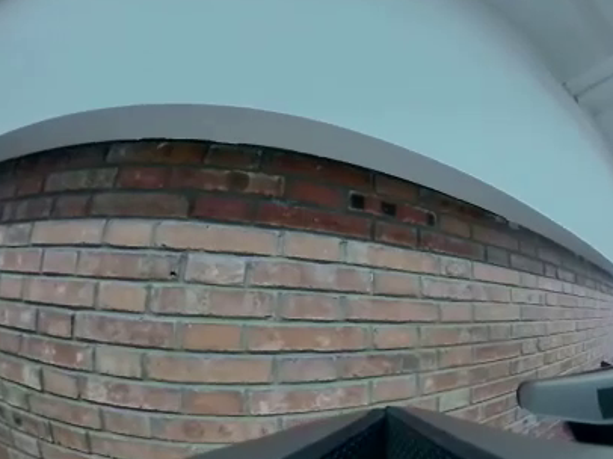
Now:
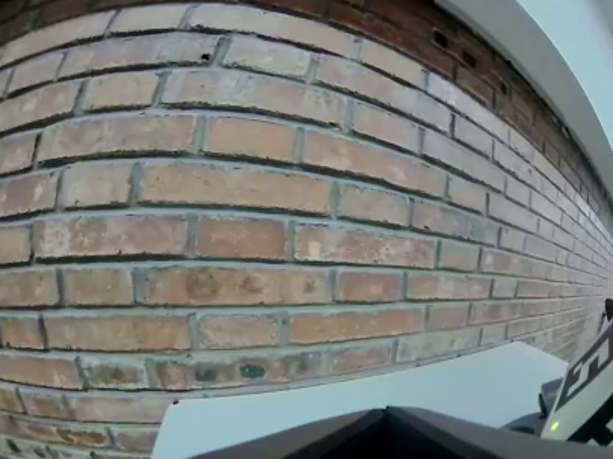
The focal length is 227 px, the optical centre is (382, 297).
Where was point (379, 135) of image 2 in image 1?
[304, 315]
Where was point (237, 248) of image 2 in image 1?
[213, 408]
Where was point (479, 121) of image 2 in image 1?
[402, 266]
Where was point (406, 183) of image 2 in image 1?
[332, 346]
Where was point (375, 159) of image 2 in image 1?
[303, 335]
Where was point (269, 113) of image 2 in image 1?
[222, 317]
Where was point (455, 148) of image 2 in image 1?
[377, 302]
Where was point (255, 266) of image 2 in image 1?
[226, 419]
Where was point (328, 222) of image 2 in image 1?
[272, 387]
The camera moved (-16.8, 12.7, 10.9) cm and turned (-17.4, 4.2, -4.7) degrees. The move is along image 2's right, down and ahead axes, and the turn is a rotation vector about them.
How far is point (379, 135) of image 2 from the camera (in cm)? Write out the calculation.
Same point in image 1: (304, 315)
Lens distortion: too large to triangulate
Depth ≈ 28.4 cm
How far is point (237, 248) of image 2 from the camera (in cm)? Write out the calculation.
Same point in image 1: (213, 408)
Lens distortion: too large to triangulate
Depth ≈ 23.9 cm
